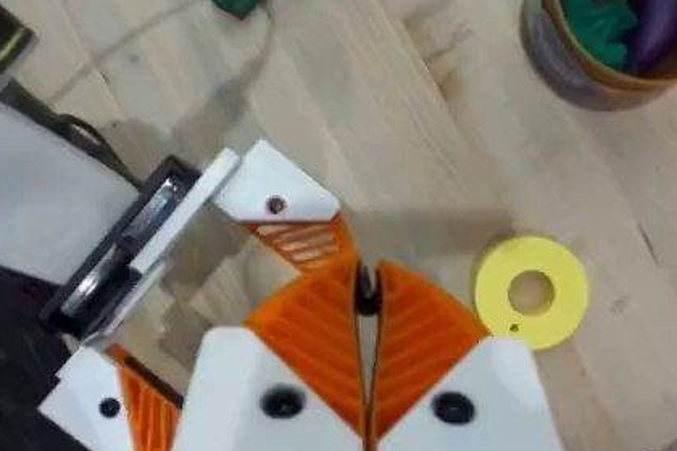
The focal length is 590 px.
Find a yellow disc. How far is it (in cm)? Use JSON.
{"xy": [527, 253], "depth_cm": 45.4}
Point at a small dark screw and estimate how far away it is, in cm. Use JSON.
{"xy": [108, 406], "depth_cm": 29.5}
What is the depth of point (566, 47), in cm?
38.0
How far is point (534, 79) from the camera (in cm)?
46.4
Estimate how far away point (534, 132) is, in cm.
46.6
